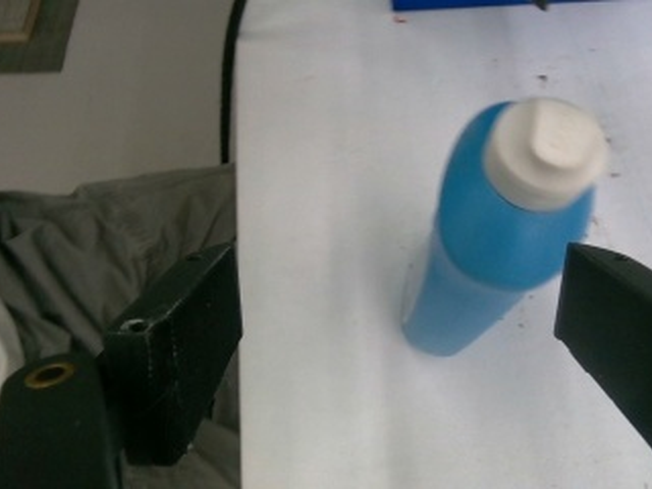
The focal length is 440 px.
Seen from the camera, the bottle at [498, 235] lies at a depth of 14 centimetres.
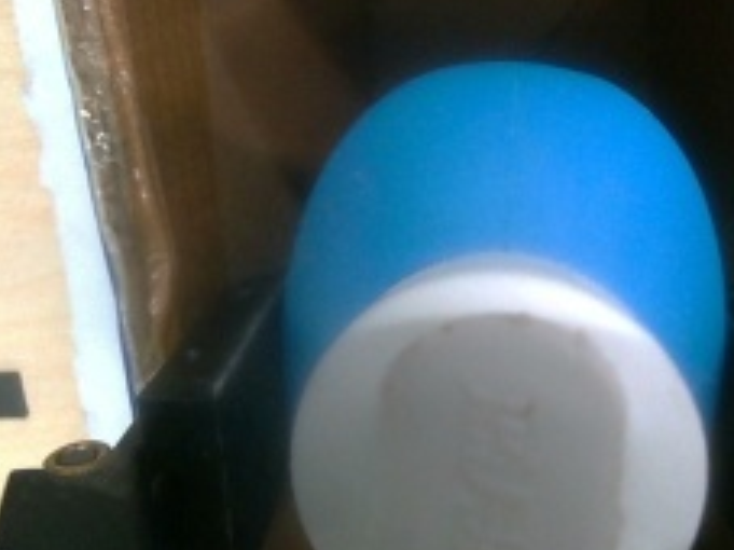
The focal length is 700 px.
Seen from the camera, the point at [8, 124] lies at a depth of 28 centimetres.
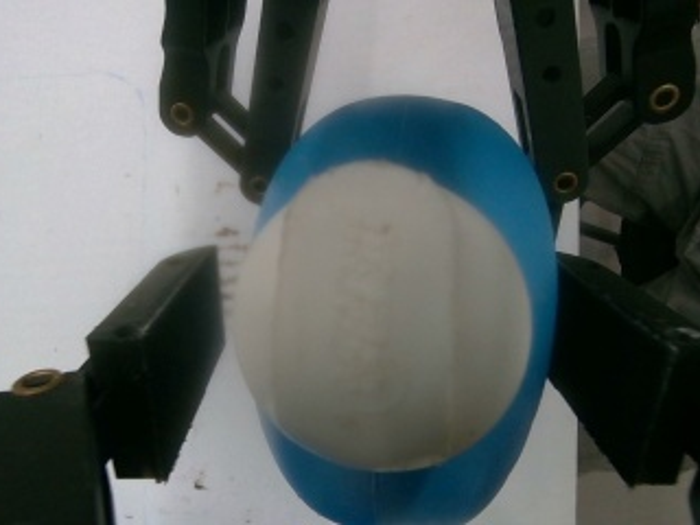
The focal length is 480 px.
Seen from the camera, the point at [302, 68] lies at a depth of 10 centimetres.
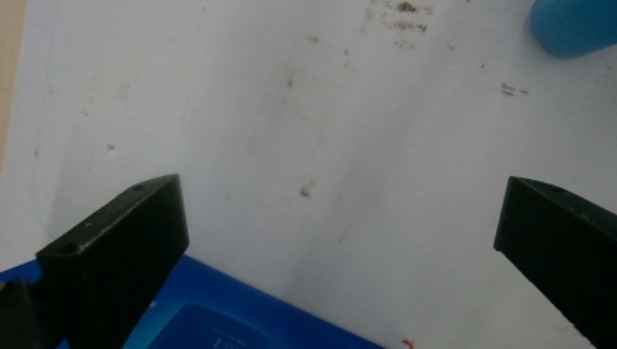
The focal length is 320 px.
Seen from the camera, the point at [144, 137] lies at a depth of 24 centimetres.
